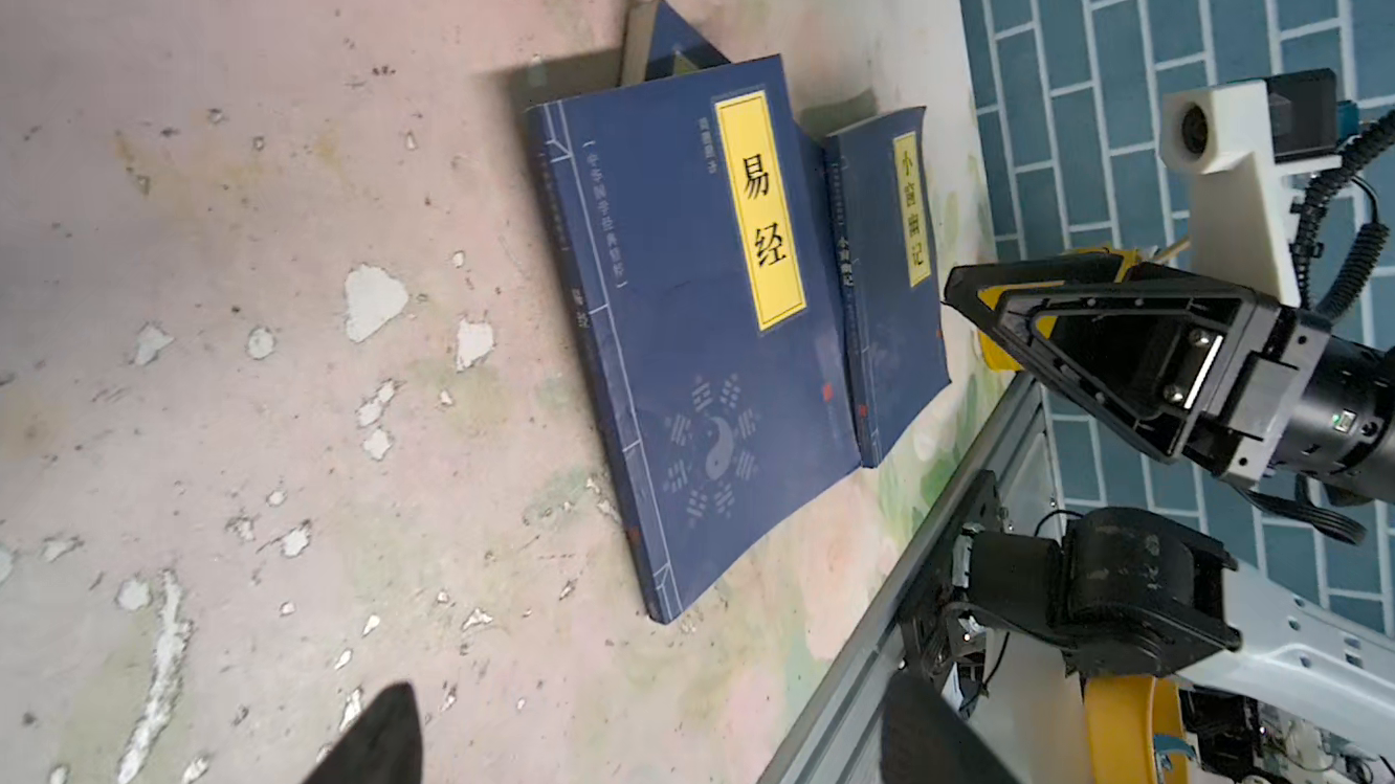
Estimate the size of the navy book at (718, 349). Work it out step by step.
Real span ≈ 18.3 cm
Edges: (653, 81), (764, 534)
Span in the image = √((764 - 653)² + (534 - 81)²) = 466 px
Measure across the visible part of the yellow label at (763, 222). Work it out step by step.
Real span ≈ 9.2 cm
Edges: (738, 98), (784, 319)
Span in the image = √((784 - 738)² + (319 - 98)²) = 226 px
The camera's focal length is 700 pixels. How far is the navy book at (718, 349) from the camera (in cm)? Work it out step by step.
Distance = focal length × real span / span in the image = 700 × 18.3 / 466 = 27.5 cm
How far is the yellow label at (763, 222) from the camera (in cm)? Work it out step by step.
Distance = focal length × real span / span in the image = 700 × 9.2 / 226 = 28.5 cm
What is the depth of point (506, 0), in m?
0.244
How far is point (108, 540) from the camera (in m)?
0.152
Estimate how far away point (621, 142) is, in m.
0.249
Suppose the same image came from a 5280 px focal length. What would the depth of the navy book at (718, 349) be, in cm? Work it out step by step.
Distance = focal length × real span / span in the image = 5280 × 18.3 / 466 = 207.3 cm
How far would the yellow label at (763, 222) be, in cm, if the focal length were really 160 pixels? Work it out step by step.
Distance = focal length × real span / span in the image = 160 × 9.2 / 226 = 6.5 cm
